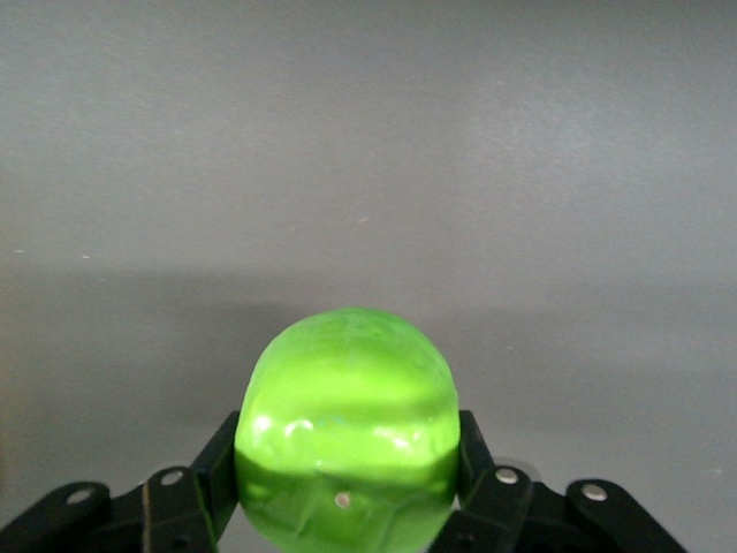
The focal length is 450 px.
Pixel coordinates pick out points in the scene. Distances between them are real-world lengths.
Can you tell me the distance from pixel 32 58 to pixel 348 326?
0.864 ft

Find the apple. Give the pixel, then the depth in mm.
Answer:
(346, 442), 127 mm

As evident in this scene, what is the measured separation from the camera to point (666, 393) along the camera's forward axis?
304mm

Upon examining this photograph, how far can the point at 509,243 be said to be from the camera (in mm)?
283

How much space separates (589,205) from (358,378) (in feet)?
0.703

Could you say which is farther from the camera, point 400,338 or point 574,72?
point 574,72

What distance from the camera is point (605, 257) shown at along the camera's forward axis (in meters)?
0.285

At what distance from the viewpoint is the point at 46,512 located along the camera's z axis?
0.321 ft

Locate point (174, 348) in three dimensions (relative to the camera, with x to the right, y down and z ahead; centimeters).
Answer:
(-13.1, 4.7, 29.5)

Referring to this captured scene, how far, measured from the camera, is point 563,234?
0.282 meters

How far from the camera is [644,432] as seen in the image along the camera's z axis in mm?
309

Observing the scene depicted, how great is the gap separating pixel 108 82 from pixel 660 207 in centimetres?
34.7

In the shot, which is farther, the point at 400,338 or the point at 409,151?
the point at 409,151

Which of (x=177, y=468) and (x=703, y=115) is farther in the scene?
(x=703, y=115)

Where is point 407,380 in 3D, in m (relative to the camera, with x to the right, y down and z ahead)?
(0.011, 0.032, 0.137)

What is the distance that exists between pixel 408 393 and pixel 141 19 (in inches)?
10.42

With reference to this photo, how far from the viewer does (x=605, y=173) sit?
0.275m

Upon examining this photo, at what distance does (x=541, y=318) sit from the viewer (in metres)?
0.292
